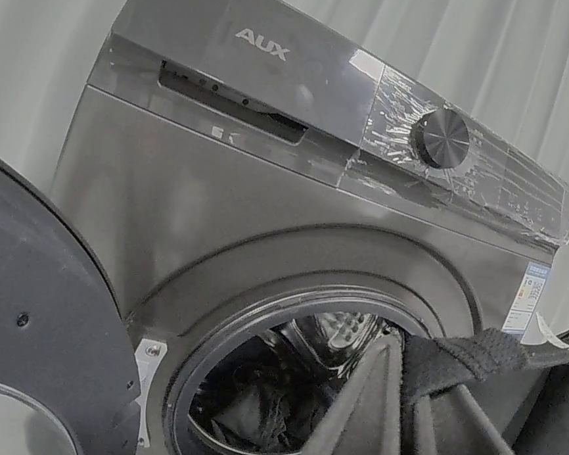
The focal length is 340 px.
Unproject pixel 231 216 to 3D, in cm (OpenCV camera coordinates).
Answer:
(-4.3, -0.8, 28.6)

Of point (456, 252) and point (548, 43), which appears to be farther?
point (548, 43)

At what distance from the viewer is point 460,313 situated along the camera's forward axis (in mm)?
385

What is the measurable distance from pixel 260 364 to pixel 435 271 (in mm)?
423

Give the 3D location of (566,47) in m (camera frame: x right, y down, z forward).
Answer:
(1.093, -0.709, 0.914)

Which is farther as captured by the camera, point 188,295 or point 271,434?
point 271,434

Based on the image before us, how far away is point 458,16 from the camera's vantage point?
800 mm

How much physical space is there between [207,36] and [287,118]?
8.7 centimetres

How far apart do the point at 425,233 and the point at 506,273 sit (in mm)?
159

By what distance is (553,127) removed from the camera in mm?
1003

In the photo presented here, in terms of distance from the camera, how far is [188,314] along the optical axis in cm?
31.1

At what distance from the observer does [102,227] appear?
0.270m

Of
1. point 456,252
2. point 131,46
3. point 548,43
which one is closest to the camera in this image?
point 131,46

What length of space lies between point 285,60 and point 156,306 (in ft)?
0.753

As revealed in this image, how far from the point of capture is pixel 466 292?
37.4 centimetres

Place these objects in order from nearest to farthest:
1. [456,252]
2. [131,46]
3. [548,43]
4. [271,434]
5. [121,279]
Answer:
1. [131,46]
2. [121,279]
3. [456,252]
4. [271,434]
5. [548,43]

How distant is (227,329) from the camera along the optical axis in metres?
0.318

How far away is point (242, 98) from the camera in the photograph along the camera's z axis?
25.1 cm

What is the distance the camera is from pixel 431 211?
0.320m

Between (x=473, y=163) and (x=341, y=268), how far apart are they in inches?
6.96

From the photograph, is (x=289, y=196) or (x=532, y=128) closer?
(x=289, y=196)

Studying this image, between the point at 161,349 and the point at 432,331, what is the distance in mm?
289

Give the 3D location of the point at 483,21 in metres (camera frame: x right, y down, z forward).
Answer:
(0.603, -0.656, 0.820)
